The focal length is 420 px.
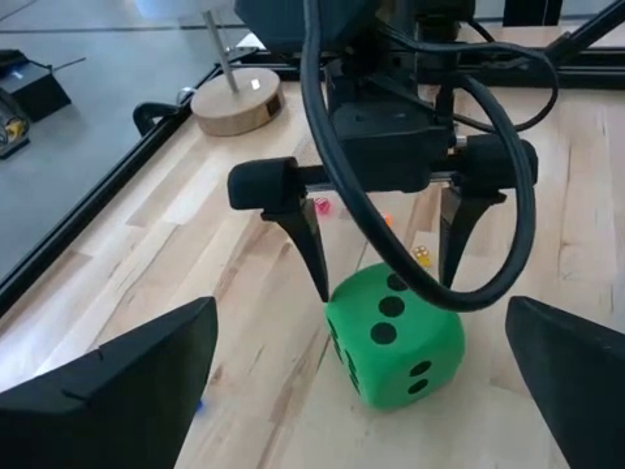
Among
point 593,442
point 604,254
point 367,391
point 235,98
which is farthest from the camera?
point 235,98

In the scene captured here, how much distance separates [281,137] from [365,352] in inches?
15.48

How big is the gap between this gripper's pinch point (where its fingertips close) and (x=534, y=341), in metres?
0.04

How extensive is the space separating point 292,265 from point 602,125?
396 mm

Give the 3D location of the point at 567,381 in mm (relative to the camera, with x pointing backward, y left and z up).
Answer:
(-82, -51, -29)

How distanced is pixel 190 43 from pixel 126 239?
3278mm

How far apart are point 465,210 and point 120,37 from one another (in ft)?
14.01

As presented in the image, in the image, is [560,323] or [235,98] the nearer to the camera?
[560,323]

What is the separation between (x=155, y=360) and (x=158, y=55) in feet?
12.15

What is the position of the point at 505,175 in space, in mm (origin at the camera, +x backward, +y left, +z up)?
(-237, -111, 34)

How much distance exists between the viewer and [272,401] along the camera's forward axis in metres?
0.34

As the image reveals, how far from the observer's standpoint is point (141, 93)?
2.92 meters

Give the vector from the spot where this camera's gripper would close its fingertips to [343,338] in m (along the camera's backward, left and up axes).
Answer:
(-0.170, -0.007, -0.049)

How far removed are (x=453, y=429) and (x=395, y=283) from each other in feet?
0.37

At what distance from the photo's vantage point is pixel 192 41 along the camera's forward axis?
11.059ft

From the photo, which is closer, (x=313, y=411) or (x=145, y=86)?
(x=313, y=411)

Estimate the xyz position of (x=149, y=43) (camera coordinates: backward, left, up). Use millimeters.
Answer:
(-3500, 1340, 1566)

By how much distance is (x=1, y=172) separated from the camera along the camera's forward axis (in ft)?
8.49

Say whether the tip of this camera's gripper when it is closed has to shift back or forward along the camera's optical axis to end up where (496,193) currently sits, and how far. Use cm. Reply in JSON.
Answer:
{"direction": "forward", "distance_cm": 13.9}

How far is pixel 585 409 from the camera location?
78mm

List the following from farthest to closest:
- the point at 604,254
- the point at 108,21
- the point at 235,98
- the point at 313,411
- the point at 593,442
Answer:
the point at 108,21 → the point at 235,98 → the point at 604,254 → the point at 313,411 → the point at 593,442

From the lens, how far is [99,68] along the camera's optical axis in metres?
3.36

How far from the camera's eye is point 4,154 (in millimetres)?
2716

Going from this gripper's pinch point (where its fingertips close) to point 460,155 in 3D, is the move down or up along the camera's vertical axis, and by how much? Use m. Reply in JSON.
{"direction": "up", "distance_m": 0.068}

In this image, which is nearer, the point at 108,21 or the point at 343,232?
the point at 343,232

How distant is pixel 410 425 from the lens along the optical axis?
305 mm

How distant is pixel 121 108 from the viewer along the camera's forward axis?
2828 mm
